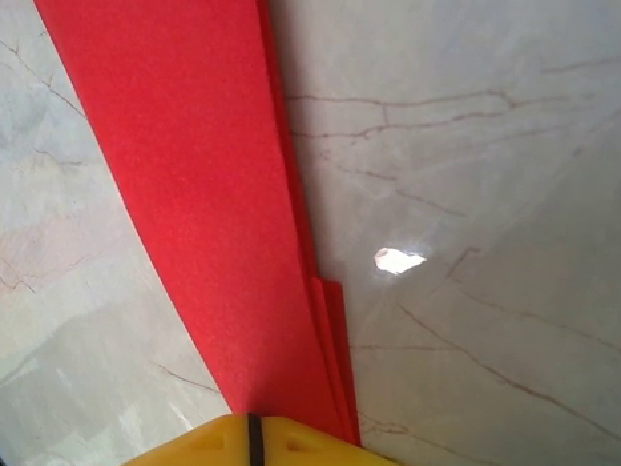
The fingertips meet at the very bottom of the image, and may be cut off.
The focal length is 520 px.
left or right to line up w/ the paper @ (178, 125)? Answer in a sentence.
To line up with the paper @ (178, 125), the gripper must shift left.
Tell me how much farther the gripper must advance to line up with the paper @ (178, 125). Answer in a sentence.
The axial distance from the jaws to the paper @ (178, 125) is 0.012 metres.
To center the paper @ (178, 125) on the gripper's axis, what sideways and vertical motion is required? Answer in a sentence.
Aligning the claw with the paper @ (178, 125) in gripper coordinates takes 0.013 metres to the left and 0.054 metres up.
